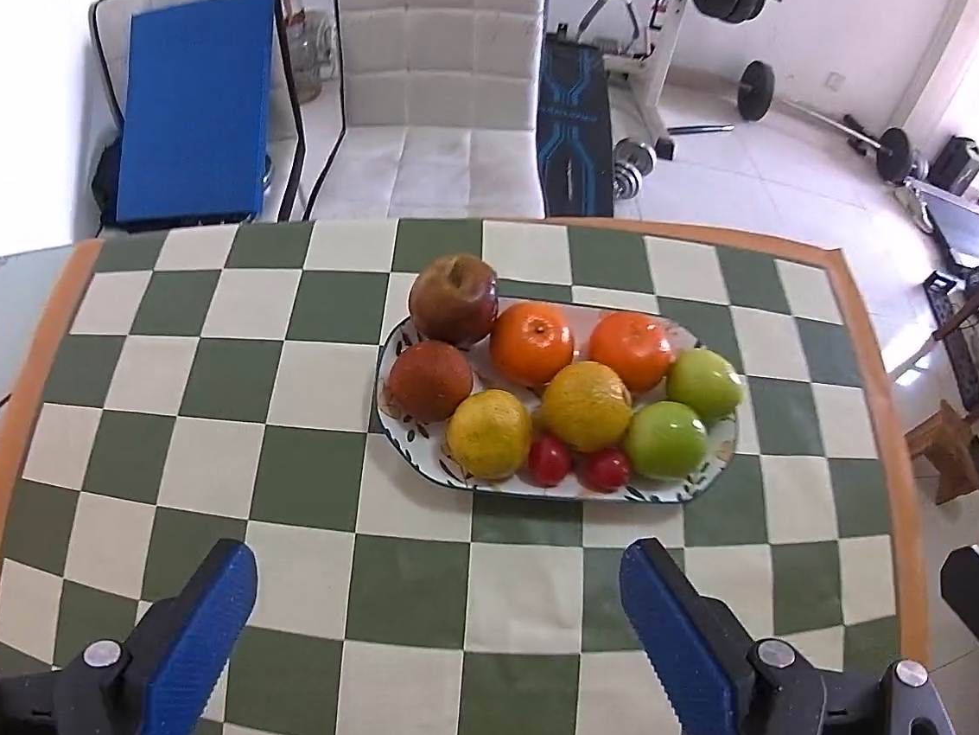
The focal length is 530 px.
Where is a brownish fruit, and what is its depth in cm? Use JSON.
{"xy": [429, 380], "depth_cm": 35.2}
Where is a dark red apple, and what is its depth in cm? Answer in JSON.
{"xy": [454, 297], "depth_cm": 35.5}
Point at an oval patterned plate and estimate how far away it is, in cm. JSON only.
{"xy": [715, 470], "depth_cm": 35.2}
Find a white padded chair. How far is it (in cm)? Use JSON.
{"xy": [441, 97], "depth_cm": 95.9}
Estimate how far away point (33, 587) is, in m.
0.33
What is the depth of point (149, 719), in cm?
6.4
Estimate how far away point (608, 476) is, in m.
0.34
